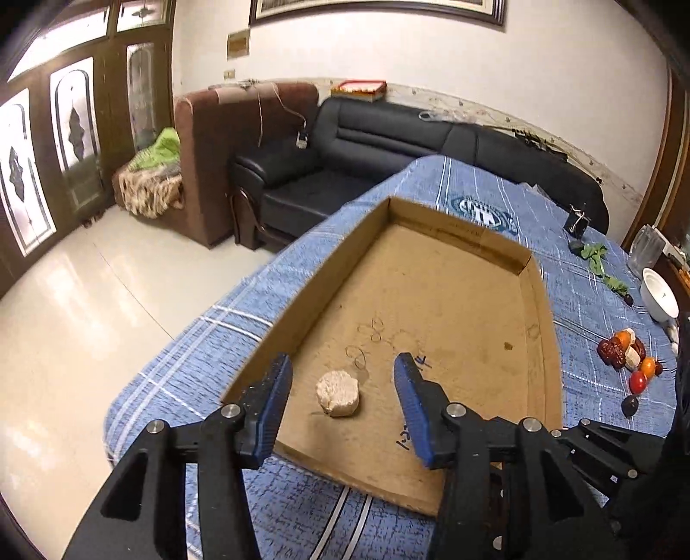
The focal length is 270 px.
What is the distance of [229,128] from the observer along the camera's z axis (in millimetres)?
1078

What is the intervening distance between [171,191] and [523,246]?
1676 millimetres

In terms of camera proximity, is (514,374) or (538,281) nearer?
(514,374)

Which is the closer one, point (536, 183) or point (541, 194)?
point (541, 194)

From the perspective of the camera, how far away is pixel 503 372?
0.185m

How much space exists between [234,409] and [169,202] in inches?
67.33

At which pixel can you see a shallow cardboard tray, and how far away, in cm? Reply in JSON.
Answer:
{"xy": [535, 267], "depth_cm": 25.3}

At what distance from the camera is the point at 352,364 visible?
18.3 cm

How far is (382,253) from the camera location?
0.281 meters

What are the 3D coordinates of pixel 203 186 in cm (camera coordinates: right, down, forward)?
(-73.3, -54.4, 117.3)

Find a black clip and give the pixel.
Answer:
(576, 224)

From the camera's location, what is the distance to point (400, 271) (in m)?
0.263

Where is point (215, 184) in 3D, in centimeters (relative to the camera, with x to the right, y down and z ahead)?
(-68.6, -56.9, 122.4)

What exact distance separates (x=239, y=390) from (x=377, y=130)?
1.496 m

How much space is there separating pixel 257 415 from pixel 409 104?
5.747 ft

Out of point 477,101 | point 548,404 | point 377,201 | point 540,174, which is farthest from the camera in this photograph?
point 477,101

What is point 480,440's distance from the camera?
0.061m

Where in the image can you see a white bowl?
(659, 293)

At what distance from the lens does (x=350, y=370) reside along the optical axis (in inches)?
7.05

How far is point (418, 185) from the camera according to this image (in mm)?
446

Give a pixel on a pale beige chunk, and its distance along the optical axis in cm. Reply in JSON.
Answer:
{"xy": [337, 393], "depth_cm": 15.0}

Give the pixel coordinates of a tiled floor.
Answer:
(86, 302)

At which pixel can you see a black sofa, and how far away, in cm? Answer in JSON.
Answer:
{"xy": [388, 142], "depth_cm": 127.1}
